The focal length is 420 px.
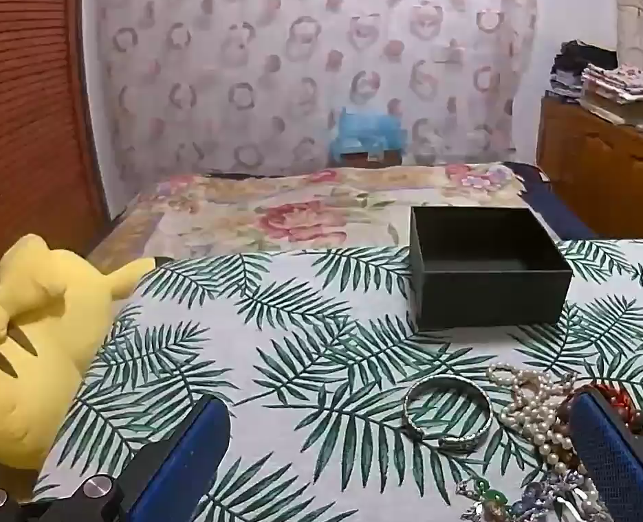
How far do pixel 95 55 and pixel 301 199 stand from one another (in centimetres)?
159.5

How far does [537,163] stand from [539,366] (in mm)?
2308

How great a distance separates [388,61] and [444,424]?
208.3 cm

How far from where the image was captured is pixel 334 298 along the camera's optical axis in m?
0.396

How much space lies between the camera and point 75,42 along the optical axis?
104.5cm

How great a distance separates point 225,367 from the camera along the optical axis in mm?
328

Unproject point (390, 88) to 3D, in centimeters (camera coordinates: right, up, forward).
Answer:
(33.4, 90.1, 205.9)

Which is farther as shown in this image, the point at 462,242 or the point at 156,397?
the point at 462,242

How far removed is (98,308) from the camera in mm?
655

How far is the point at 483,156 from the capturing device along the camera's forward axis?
7.115 feet

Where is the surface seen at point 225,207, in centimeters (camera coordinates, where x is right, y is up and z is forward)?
(-31.9, 17.5, 137.2)

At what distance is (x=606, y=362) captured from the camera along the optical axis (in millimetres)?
281

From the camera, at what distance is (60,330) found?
0.576 metres

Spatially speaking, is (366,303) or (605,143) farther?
(605,143)

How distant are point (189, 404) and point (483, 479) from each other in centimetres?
21.2

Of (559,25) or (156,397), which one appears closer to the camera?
(156,397)

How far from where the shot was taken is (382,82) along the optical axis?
204.7cm

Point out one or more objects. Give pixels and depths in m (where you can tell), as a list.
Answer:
- flowered bedspread [332,208]: 1.303 m
- silver bangle [448,412]
- black open box [486,267]
- yellow plush toy [23,353]
- pearl necklace [538,414]
